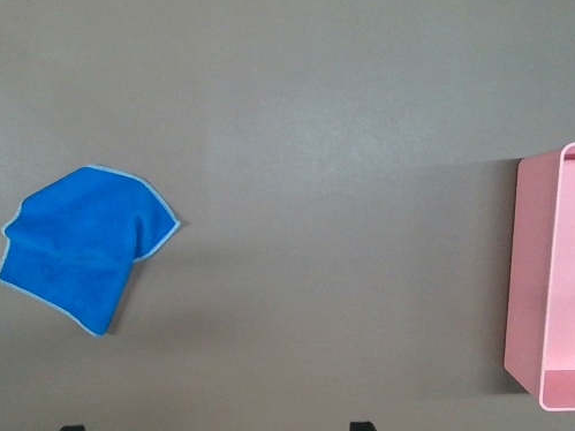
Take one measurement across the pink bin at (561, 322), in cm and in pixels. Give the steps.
Real size ≈ 31.3 cm
Opposite edges: (560, 150), (560, 409)
Size in the image = 409 - 150 = 259 px
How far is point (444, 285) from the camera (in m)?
0.62
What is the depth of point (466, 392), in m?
0.65
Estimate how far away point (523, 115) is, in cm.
57.9
